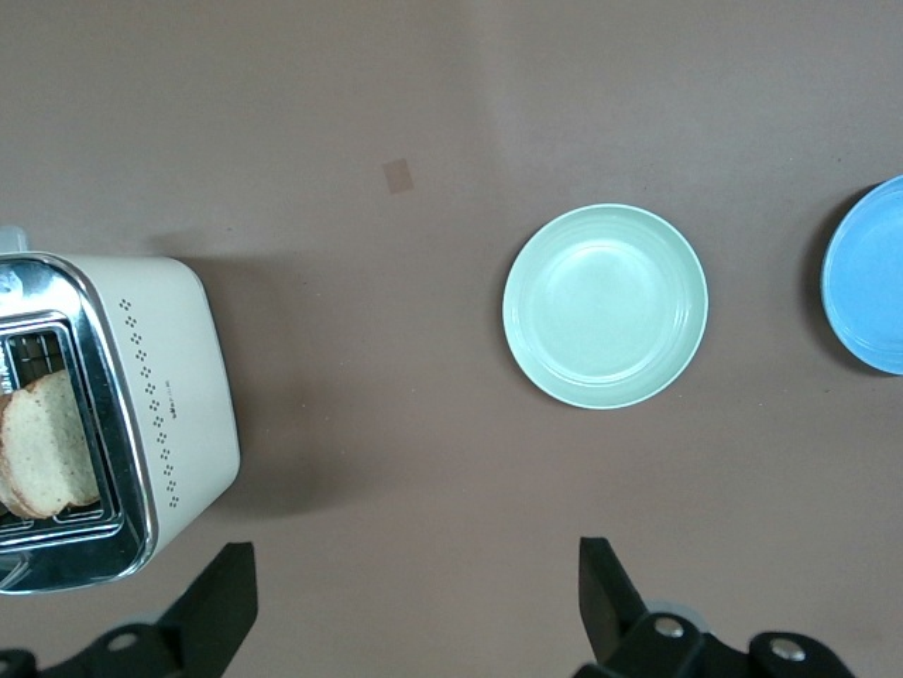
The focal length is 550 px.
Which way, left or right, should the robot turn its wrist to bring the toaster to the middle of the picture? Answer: left
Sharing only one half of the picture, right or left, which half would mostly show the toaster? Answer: left
